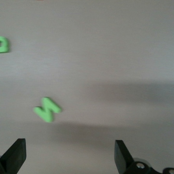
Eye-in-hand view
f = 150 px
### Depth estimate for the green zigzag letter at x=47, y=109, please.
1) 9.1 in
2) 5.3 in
1) 9.1 in

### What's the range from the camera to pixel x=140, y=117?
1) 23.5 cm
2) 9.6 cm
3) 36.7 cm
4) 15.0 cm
1) 23.5 cm

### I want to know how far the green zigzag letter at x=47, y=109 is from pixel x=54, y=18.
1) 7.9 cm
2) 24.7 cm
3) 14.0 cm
3) 14.0 cm

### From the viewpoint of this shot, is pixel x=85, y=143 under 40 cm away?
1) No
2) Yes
2) Yes

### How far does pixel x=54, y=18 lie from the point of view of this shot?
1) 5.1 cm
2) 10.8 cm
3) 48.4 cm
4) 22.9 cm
4) 22.9 cm

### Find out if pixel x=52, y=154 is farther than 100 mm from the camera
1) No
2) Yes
2) Yes

